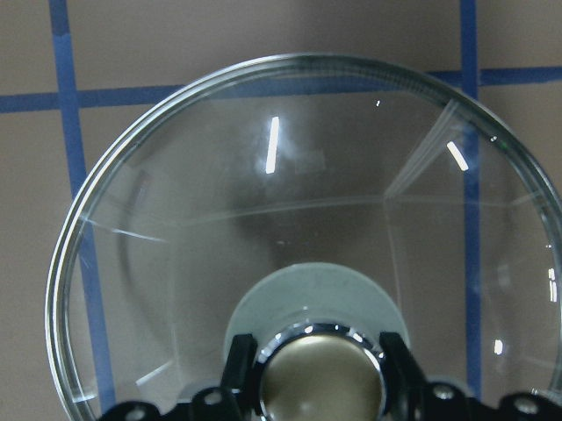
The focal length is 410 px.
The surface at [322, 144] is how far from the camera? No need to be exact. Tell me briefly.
Around 24 cm.
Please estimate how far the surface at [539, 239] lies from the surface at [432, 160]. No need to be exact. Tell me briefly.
Estimated: 9 cm.
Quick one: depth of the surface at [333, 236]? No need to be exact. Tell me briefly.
The surface at [333, 236] sits about 25 cm away.
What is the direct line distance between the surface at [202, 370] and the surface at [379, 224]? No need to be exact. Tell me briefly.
Close to 14 cm.
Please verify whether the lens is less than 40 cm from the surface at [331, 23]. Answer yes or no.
Yes
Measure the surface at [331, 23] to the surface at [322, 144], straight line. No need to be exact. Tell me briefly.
They're about 7 cm apart.
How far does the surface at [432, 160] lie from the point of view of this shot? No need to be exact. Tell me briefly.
25 cm.
